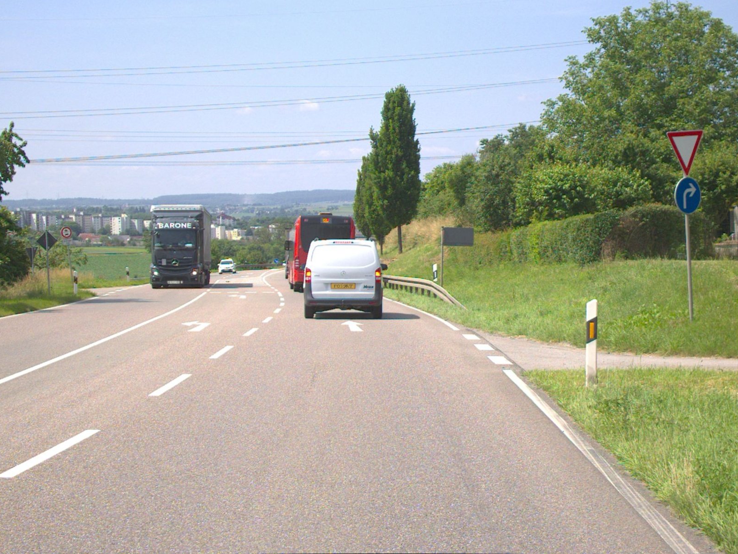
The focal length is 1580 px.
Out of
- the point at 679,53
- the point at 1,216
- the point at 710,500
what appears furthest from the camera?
the point at 679,53

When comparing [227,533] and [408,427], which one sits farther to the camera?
[408,427]

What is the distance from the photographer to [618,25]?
75185mm

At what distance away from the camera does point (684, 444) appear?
11.7 metres

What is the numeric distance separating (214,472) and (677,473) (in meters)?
3.34

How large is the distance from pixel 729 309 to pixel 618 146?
45919mm

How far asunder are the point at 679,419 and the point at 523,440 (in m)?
1.33

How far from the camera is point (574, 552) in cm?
818

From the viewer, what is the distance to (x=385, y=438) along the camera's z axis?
1333 centimetres

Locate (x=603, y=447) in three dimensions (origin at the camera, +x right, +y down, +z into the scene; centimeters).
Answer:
(189, 136, 1272)

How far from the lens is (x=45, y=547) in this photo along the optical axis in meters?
8.25

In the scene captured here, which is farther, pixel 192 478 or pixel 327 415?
pixel 327 415

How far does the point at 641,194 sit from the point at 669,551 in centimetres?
5064

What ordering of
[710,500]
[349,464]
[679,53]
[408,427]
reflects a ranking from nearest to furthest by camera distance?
1. [710,500]
2. [349,464]
3. [408,427]
4. [679,53]

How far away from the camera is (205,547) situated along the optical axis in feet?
27.1

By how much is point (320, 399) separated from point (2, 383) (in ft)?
14.3

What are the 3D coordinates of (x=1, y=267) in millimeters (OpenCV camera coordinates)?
(-12730, -321, 54870)

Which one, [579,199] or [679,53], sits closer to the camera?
[579,199]

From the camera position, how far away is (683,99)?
7525cm

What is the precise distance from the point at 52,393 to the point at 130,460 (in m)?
5.87

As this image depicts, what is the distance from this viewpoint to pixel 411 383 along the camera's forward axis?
19070 mm

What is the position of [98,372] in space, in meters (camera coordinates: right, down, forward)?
(-3.56, 1.24, 20.79)

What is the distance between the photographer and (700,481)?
30.3 feet
